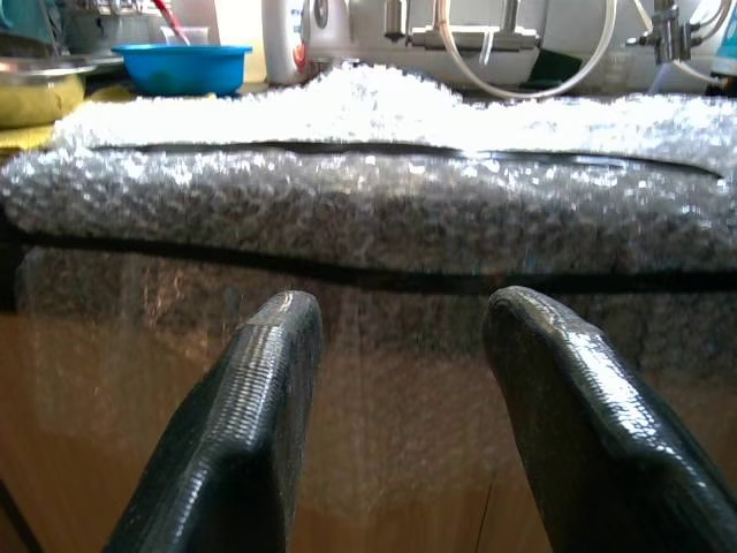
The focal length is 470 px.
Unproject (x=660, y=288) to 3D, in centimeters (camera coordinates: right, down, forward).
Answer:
(13.8, 0.7, 22.1)

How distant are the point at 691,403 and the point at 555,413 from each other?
245 millimetres

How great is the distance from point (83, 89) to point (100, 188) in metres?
0.233

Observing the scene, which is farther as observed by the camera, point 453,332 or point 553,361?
point 453,332

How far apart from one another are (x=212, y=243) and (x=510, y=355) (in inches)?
7.61

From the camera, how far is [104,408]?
11.75 inches

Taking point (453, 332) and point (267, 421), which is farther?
point (453, 332)

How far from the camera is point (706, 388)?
251 mm

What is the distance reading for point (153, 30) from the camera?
0.690 metres

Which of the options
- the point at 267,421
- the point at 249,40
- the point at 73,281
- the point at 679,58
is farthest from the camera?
the point at 249,40

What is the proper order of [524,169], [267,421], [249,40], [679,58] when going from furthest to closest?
[249,40] → [679,58] → [524,169] → [267,421]

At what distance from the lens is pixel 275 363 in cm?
6.8

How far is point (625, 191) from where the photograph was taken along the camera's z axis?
8.30 inches

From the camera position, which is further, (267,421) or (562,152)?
(562,152)

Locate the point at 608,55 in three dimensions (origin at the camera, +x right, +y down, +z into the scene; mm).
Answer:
(333, -306, 655)

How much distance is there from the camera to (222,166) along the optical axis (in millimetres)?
240

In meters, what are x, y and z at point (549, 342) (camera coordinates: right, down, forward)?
(0.028, 0.011, 0.073)

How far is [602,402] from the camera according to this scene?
61 millimetres

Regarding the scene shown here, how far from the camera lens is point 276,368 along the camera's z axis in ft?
0.221

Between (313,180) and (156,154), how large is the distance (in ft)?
0.314

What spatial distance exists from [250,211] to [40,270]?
0.484 ft

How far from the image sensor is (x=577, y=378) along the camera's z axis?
0.213 ft

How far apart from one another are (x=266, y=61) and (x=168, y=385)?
1.819ft
